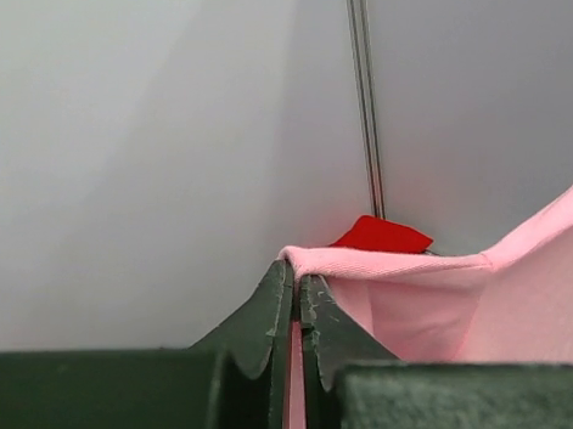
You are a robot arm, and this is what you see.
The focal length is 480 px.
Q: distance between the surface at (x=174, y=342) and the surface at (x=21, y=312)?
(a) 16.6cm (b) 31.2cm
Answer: b
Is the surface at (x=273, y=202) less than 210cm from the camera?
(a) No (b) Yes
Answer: b
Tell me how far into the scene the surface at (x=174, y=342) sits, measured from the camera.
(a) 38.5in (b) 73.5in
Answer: a
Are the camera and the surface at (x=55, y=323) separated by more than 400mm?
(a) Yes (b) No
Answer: a
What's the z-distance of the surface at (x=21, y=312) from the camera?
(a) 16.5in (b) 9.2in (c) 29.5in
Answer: c
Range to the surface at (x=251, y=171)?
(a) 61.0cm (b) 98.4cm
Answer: b
